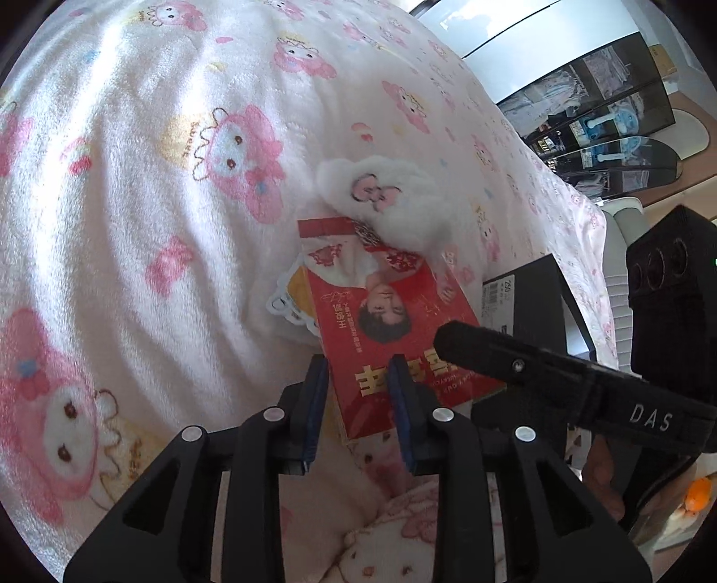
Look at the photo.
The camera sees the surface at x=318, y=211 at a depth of 0.181 m.
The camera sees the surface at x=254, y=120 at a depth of 0.161 m.
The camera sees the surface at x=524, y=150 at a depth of 0.877 m.
